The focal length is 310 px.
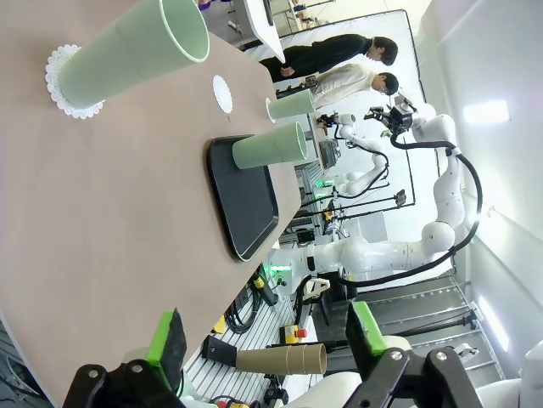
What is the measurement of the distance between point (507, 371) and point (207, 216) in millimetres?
3968

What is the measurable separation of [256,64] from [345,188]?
2005mm

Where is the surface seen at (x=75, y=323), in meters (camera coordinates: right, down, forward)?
(-0.193, 0.114, 0.245)

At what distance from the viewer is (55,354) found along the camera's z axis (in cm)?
21.3

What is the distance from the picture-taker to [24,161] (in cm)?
21.9

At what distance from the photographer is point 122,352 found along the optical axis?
0.964 feet

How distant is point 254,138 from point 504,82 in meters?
2.747

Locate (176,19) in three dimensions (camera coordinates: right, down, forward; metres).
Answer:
(-0.099, -0.198, 0.272)

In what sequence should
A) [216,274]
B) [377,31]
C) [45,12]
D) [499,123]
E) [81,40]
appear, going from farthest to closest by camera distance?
1. [377,31]
2. [499,123]
3. [216,274]
4. [81,40]
5. [45,12]

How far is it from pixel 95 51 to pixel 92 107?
0.095 meters

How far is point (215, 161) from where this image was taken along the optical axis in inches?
23.67

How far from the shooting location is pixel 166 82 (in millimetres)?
475

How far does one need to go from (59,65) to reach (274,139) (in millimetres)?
450

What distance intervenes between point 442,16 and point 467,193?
2333 millimetres

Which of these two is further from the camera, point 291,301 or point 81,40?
point 291,301

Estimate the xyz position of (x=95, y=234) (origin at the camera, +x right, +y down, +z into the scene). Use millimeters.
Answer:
(-191, 28, 297)

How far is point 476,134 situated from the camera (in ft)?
9.635

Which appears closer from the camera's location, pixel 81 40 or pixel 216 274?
pixel 81 40

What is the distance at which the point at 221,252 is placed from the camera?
56.7 centimetres

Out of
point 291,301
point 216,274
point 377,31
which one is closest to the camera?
point 216,274

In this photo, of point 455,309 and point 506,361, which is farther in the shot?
point 455,309

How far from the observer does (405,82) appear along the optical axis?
3.507m

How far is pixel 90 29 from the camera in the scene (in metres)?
0.306
